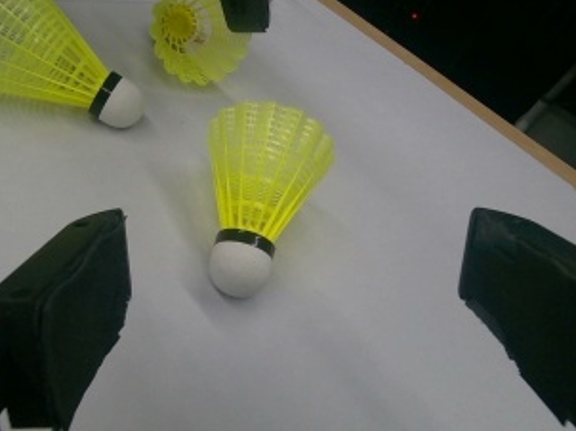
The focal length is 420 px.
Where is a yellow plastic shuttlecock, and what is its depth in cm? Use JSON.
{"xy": [269, 142], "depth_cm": 18.6}
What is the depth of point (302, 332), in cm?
18.1
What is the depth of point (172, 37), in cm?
27.0
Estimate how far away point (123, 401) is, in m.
0.140
